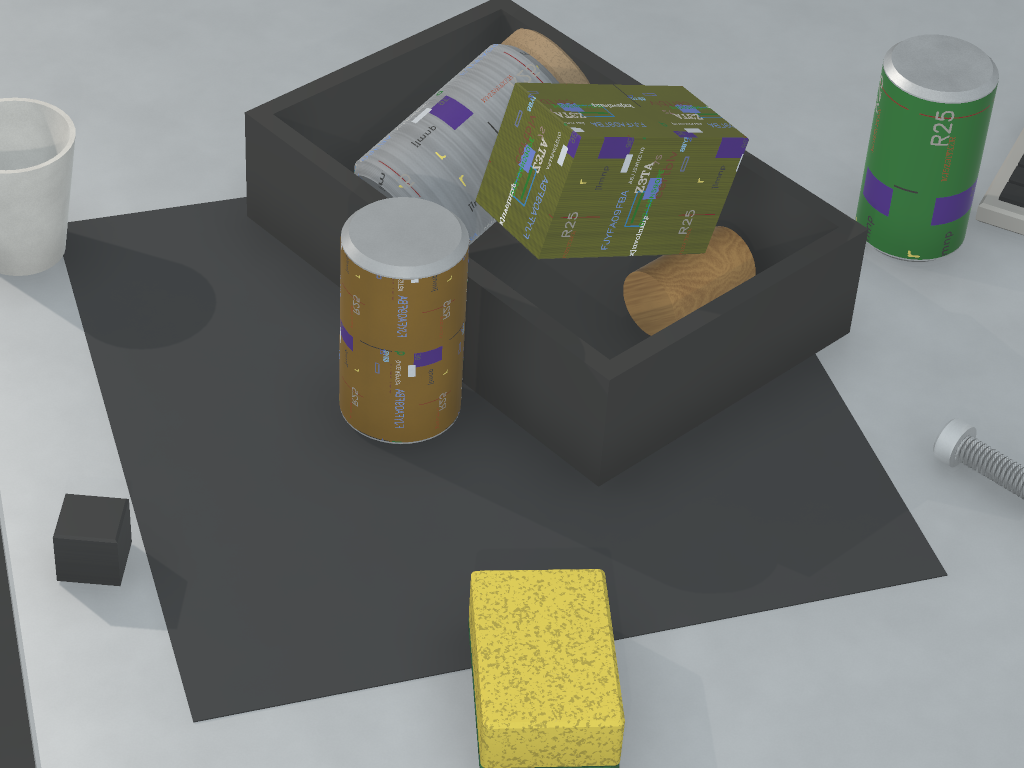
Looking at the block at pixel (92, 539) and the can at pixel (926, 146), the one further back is the can.
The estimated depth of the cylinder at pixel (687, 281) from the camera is 1.41 meters.
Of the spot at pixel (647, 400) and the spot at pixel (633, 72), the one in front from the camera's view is the spot at pixel (647, 400).
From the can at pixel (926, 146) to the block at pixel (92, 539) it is 0.53 meters.
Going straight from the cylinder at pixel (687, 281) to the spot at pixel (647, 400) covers 0.11 meters.
